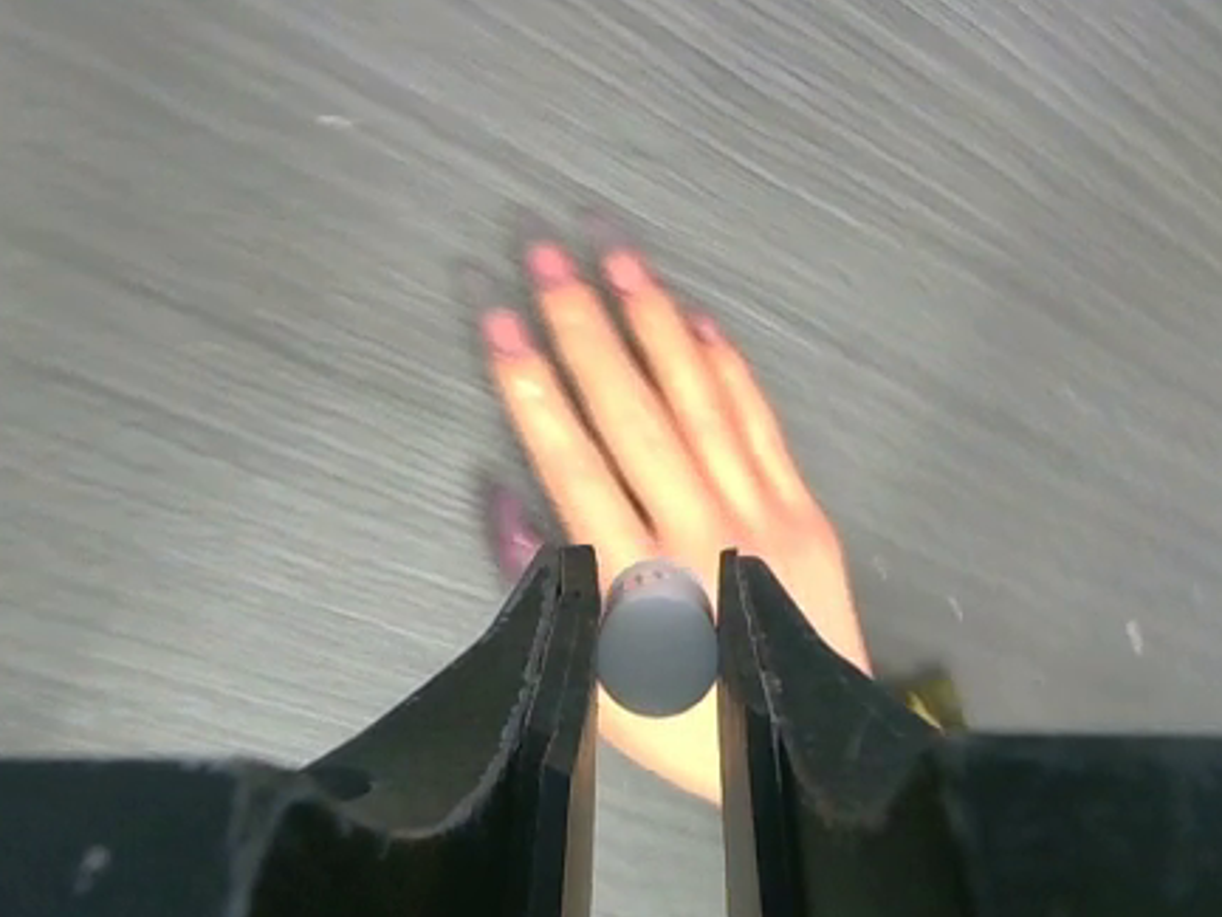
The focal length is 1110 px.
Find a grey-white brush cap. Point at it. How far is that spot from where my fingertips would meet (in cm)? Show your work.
Where the fingertips would meet: pixel (657, 573), depth ~ 14.9 cm
Grey-white brush cap: pixel (658, 641), depth ~ 13.6 cm
Forward = object depth - fingertip depth = 13.6 - 14.9 = -1.3 cm
Right of the fingertips ~ 0.0 cm
Down from the fingertips ~ 0.7 cm
Total distance = sqrt(forward**2 + right**2 + down**2) = sqrt((-1.3)**2 + 0.0**2 + 0.7**2) = 1.5 cm
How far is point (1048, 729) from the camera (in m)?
0.388
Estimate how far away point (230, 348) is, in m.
0.266
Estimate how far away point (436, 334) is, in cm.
28.3
